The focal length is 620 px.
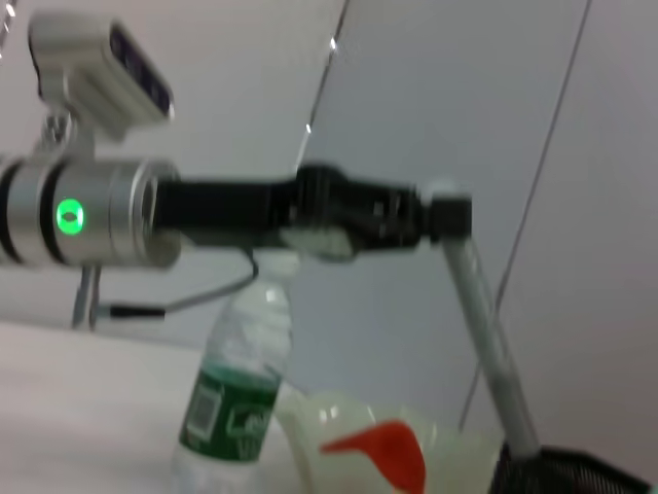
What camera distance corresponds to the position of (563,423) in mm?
542

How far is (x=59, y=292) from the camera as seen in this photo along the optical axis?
2.566ft

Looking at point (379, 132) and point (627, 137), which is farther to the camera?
point (379, 132)

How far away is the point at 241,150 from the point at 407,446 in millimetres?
526

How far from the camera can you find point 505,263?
2.038 ft

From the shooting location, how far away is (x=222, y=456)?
420 mm

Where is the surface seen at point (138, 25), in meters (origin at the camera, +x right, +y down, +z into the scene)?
(-0.245, -0.277, 0.780)

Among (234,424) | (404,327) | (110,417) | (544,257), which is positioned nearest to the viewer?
(234,424)

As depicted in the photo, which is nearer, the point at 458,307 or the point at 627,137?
the point at 627,137

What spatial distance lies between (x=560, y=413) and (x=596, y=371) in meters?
0.049

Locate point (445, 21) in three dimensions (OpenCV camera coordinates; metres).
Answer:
(0.134, -0.278, 0.768)

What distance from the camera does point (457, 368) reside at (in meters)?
0.637

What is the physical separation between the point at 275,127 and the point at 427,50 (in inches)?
9.68

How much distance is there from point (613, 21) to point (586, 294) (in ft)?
0.863

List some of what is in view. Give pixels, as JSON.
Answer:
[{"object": "tube", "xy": [483, 329]}]

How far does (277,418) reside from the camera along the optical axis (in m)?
0.483

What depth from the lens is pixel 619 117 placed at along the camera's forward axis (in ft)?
1.858

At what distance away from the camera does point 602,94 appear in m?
0.585
